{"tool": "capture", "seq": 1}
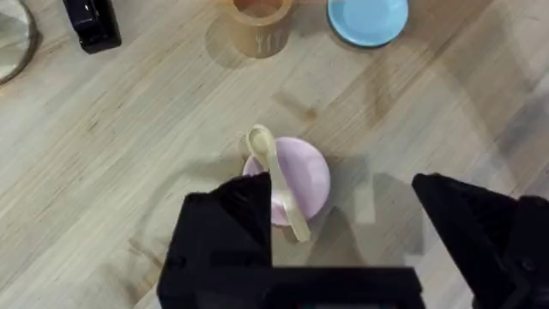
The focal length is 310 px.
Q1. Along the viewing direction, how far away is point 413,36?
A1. 31.8 cm

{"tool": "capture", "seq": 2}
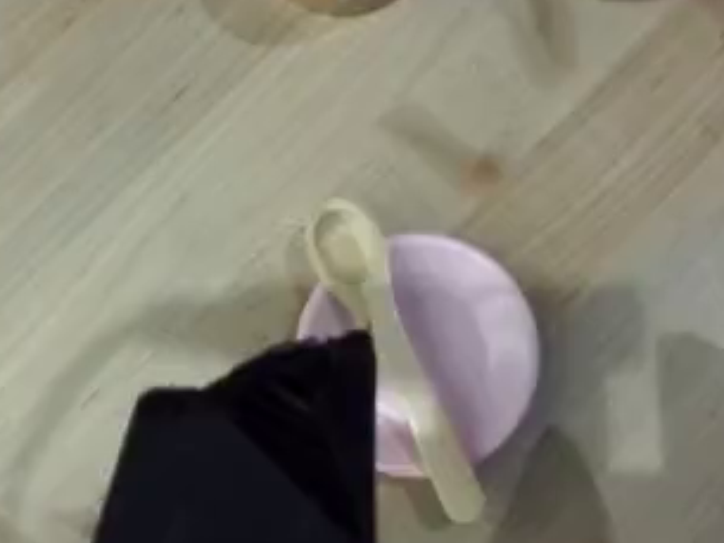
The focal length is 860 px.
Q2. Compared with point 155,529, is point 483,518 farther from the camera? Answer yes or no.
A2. yes

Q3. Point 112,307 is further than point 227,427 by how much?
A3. 15.5 cm

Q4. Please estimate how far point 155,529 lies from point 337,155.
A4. 19.9 cm

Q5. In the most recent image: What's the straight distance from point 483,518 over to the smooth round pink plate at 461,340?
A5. 5.9 cm

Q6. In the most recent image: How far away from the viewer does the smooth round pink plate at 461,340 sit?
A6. 28.8 cm

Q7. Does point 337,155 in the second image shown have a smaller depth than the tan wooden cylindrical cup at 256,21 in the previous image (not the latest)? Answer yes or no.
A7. no

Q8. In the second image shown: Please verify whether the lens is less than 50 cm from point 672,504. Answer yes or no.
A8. yes

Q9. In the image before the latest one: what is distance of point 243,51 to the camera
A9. 30.5 cm

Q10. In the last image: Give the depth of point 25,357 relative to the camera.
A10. 28.9 cm

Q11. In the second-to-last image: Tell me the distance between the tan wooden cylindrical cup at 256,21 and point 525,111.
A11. 27.7 cm

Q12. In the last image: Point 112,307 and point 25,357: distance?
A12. 3.3 cm

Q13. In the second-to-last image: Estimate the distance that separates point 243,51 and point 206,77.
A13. 4.4 cm

